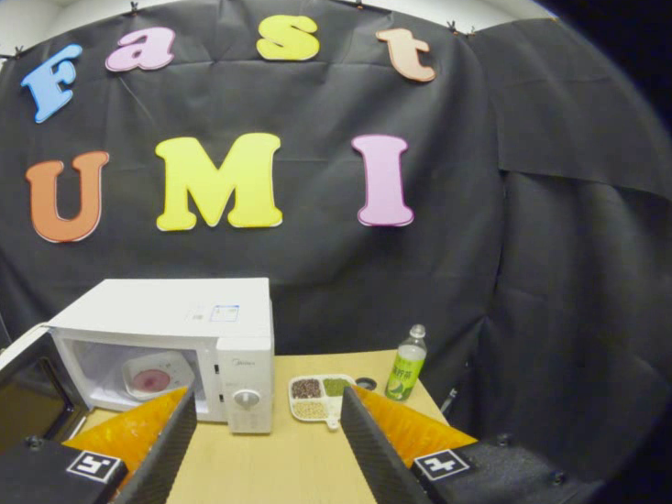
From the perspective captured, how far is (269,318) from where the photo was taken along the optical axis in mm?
480

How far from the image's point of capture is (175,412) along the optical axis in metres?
0.094

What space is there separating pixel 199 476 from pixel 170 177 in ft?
2.711

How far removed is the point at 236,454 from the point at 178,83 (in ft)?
3.482

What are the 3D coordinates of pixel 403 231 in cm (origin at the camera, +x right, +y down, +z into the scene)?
(21.2, -7.3, 89.0)

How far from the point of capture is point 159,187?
0.697 meters

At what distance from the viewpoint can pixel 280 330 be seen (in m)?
0.876

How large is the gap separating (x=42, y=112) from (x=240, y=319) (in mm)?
989

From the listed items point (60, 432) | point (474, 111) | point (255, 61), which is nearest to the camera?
point (60, 432)

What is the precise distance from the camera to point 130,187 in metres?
0.639

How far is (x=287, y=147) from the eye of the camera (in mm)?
791

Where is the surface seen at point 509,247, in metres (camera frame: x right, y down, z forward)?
(0.627, -0.034, 0.912)

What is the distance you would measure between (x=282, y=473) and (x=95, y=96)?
116.1 cm

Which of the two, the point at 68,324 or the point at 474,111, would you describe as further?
the point at 474,111

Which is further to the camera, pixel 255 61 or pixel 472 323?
pixel 472 323

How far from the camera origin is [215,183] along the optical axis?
754 millimetres

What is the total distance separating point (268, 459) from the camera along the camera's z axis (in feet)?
1.269

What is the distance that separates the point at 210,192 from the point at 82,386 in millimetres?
655

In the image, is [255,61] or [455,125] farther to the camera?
[455,125]

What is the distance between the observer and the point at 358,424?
0.358 ft

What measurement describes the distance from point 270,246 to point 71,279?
25.62 inches

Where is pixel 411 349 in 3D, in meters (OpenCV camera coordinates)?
(0.161, 0.214, 0.551)

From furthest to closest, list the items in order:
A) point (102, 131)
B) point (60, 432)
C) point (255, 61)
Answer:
point (255, 61), point (102, 131), point (60, 432)
